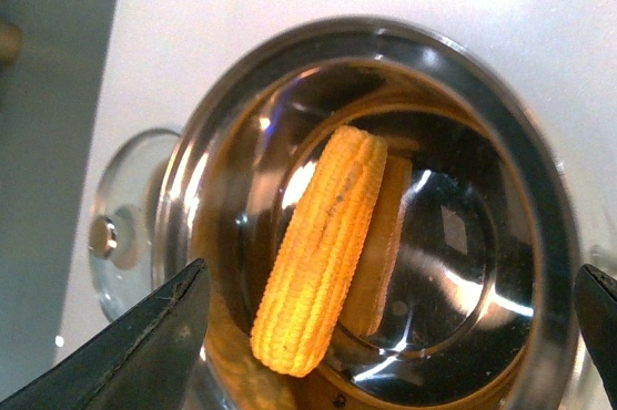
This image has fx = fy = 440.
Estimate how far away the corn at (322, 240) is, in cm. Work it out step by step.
True size ≈ 15.7 cm
Opposite edges: (277, 372), (361, 131)
Size in the image = √((361 − 277)² + (372 − 131)²) = 255 px
Depth = focal length × true size / size in the image = 440 × 15.7 / 255 = 27.1 cm
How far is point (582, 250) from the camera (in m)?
0.161
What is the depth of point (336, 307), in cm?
27.7
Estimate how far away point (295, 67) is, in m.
0.237
